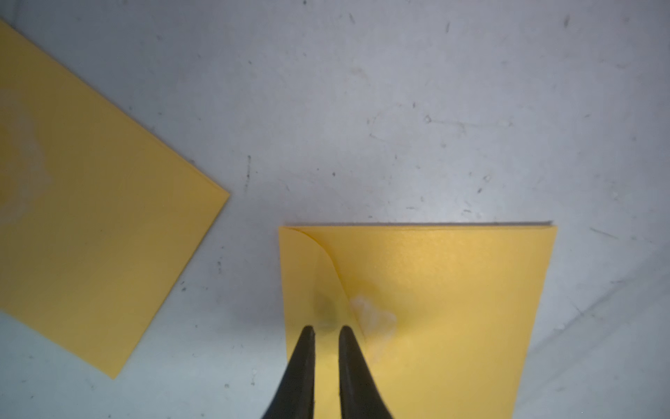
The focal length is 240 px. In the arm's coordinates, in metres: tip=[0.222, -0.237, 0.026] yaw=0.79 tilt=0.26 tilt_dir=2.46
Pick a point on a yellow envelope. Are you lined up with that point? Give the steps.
Yellow envelope: at (110, 210)
Where the gripper would land: (330, 322)
Gap right in the image ≈ -0.089 m
Gap up in the image ≈ 0.048 m
Image right, in the arm's axes = (cos(yaw), sin(yaw)) = (cos(0.79), sin(0.79)) = (0.704, 0.710)
Image up, in the arm's axes = (-sin(yaw), cos(yaw)) = (-0.710, 0.704)
Move = gap right × image right + gap up × image up = -0.089 × (0.704, 0.710) + 0.048 × (-0.710, 0.704) = (-0.097, -0.029) m
Goal = tip + move = (0.222, -0.237) + (-0.097, -0.029) = (0.125, -0.266) m
Length of the move = √((-0.097)² + (-0.029)²) = 0.101 m
Lined up (within 0.02 m)? 0.101 ≥ 0.02, so no
